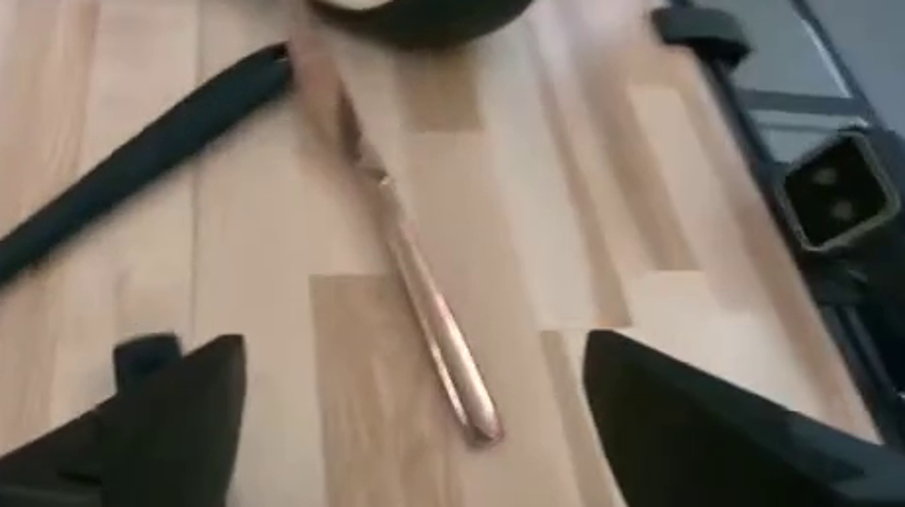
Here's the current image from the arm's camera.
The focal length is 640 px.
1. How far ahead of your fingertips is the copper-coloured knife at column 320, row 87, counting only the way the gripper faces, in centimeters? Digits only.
20.9
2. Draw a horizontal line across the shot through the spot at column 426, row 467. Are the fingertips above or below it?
above
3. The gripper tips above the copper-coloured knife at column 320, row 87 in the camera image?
no
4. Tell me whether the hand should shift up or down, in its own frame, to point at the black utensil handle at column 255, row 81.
up
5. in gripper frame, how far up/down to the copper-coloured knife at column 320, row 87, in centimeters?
2.7 up
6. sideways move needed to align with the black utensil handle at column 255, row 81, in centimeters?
6.0 left
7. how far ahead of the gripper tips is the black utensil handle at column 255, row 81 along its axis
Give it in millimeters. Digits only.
190
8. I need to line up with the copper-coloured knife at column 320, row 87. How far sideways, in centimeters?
3.3 left
